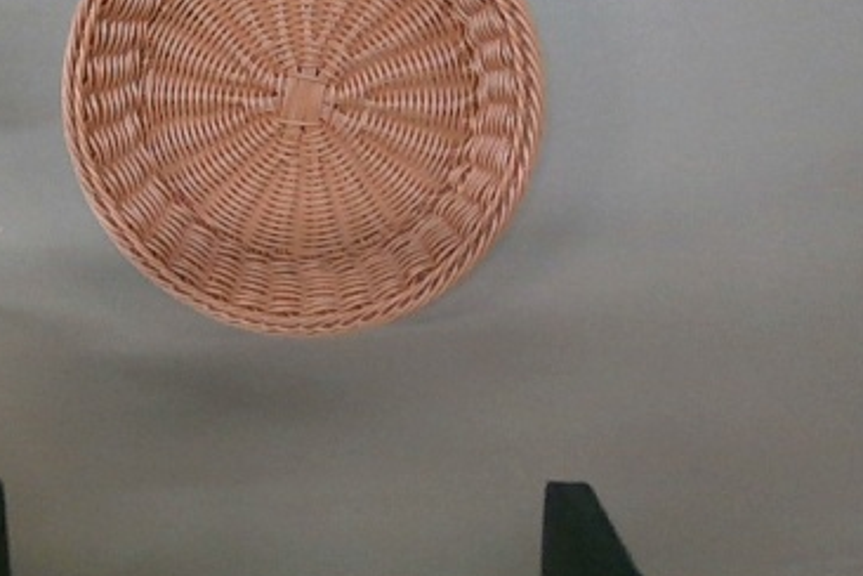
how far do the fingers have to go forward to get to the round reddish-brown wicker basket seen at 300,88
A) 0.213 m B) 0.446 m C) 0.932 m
B

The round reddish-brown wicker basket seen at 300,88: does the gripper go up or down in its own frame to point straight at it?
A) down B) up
B

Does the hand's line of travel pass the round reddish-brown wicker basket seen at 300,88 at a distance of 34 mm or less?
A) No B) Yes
A

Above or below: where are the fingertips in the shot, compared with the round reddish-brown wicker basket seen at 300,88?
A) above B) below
B

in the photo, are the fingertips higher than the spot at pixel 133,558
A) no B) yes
B

